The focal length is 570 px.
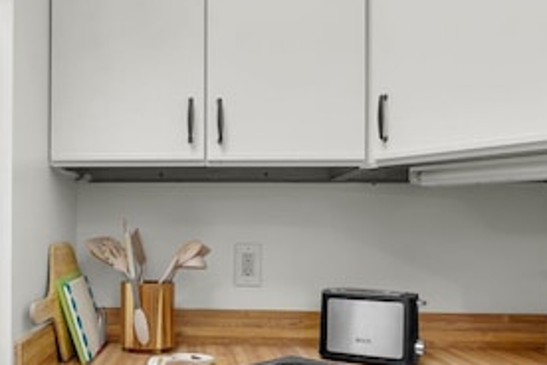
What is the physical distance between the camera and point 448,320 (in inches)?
73.2

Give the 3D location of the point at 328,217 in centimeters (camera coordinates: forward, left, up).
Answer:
(186, -16, -12)

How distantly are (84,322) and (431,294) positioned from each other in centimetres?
107

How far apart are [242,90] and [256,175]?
316 millimetres

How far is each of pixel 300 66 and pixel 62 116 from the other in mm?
644

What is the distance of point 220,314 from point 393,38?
918mm

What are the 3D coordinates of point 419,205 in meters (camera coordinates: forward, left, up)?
(1.90, -0.43, -0.08)

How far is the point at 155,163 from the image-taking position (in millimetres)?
1510

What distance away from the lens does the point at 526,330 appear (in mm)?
1875

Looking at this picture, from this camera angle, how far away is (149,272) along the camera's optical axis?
176 cm

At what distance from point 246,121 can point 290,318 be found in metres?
0.65

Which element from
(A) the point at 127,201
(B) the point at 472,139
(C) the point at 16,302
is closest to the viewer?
(C) the point at 16,302

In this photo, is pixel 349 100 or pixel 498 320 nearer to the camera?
pixel 349 100

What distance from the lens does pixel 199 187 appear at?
181 centimetres

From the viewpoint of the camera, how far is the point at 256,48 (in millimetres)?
1551

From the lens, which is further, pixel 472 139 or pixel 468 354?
pixel 468 354

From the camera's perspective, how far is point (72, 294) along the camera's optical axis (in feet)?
4.59

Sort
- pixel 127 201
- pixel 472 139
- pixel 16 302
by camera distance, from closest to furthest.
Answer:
1. pixel 16 302
2. pixel 472 139
3. pixel 127 201

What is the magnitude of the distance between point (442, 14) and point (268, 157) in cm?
50

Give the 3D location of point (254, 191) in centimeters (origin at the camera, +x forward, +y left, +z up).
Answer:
(183, 7, -3)

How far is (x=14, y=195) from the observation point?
1165 millimetres

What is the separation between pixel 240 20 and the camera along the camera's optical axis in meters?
1.55

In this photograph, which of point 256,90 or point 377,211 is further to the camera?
point 377,211
